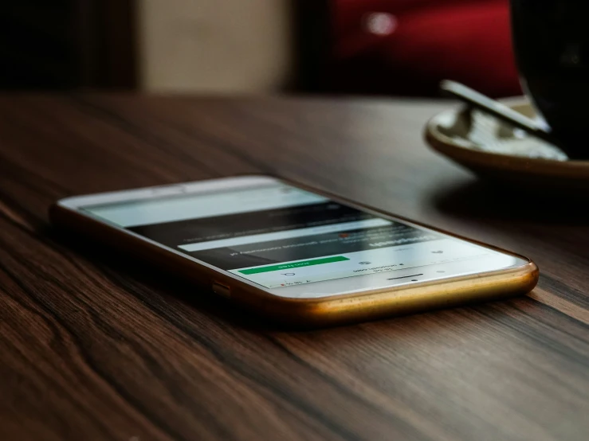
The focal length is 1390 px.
Input: For this image, determine the depth of the gold phone case at x=320, y=306. Tell me briefly.
Output: 33 cm, roughly.
Input: What's the range from the camera to the white phone bezel at x=309, y=287? Tell me briefly.
Output: About 34 cm from the camera.
Input: How far back from the lens is the spot at x=563, y=302? Tell me briefly.
Output: It's 35 cm away.
